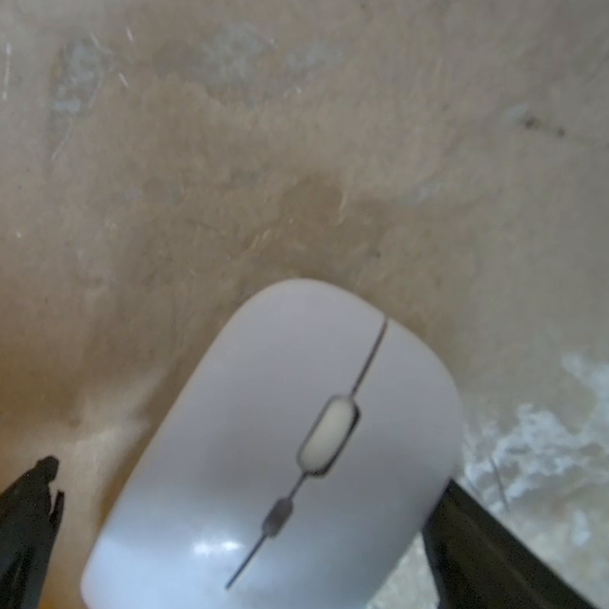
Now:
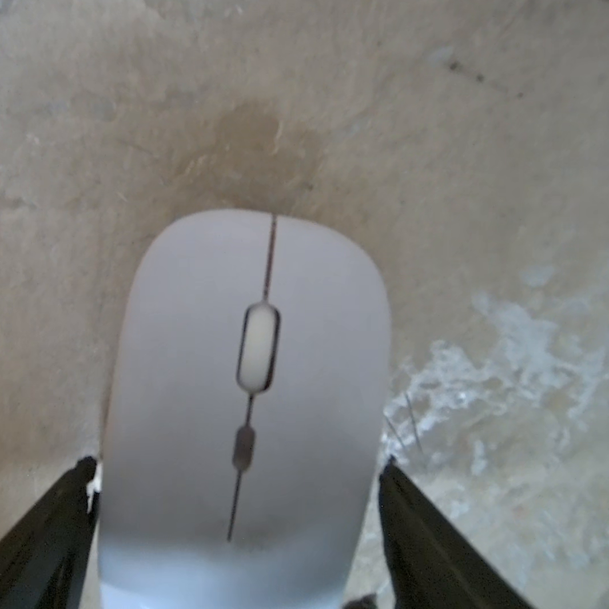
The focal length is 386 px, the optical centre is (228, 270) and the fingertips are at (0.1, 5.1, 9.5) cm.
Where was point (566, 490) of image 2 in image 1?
out of view
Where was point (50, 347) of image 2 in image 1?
[131, 409]
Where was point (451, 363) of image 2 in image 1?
[541, 428]
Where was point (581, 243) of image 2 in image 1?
out of view
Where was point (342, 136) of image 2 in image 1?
[409, 202]
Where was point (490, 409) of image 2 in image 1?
[591, 477]
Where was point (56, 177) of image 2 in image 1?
[132, 257]
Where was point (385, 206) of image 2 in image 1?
[459, 269]
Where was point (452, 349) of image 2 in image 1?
[542, 413]
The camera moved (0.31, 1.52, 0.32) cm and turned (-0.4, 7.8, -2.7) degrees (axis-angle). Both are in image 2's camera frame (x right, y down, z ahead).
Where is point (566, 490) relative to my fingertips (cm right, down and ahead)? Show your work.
In image 1: out of view, so can't triangulate
Depth ≈ 10.1 cm
Right of the camera ≈ 8.9 cm
Down from the camera ≈ 5.4 cm
Offset = (right, down, depth) - fingertips = (8.9, 5.4, 10.1) - (0.1, 5.1, 9.5) = (8.8, 0.3, 0.6) cm
Between the fingers? no
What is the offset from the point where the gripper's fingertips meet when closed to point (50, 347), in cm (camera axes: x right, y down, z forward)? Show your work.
In image 1: (131, 409)
Lens distortion: small, but non-square pixels can throw off triangulation
Depth ≈ 9.9 cm
Right of the camera ≈ -4.6 cm
Down from the camera ≈ 1.8 cm
Offset = (right, down, depth) - fingertips = (-4.6, 1.8, 9.9) - (0.1, 5.1, 9.5) = (-4.7, -3.3, 0.4) cm
Between the fingers? no
